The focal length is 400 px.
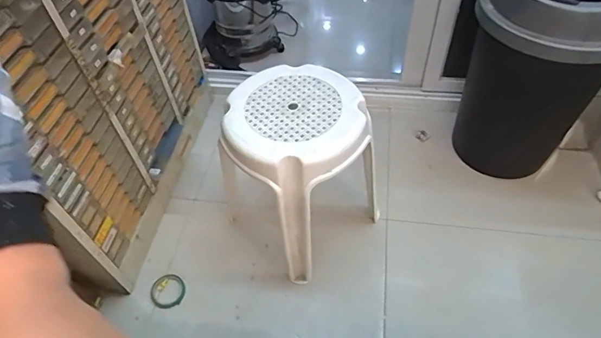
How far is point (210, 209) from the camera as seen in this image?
1.245m

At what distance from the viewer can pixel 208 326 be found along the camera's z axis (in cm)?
102.8

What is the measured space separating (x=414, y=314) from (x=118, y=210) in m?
0.897

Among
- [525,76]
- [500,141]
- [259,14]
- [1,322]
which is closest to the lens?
[1,322]

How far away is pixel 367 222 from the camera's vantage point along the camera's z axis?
122.2 centimetres

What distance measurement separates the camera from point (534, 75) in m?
1.032

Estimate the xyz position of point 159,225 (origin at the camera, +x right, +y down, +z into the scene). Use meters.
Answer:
(-0.422, 0.168, 1.211)

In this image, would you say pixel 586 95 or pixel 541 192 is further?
pixel 541 192

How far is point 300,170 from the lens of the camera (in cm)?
80.3

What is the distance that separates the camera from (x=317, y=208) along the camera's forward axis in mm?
1302

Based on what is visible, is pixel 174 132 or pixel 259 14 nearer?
pixel 174 132

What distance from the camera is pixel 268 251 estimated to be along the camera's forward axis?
1147 millimetres

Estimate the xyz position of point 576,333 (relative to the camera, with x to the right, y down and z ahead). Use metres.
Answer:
(0.770, 0.459, 1.125)

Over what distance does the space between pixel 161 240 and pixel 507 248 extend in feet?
3.290

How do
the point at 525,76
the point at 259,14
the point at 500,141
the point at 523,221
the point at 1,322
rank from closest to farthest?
the point at 1,322 < the point at 525,76 < the point at 523,221 < the point at 500,141 < the point at 259,14

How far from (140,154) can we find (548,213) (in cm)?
117.3

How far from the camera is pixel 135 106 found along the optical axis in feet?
3.389

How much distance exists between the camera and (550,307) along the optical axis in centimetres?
114.7

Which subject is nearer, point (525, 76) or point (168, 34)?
point (525, 76)

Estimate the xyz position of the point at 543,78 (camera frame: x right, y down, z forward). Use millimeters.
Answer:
(616, -231, 1026)

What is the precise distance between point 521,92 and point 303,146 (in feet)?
2.411

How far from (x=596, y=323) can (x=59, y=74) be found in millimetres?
1448

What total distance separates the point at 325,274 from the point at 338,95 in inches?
19.55
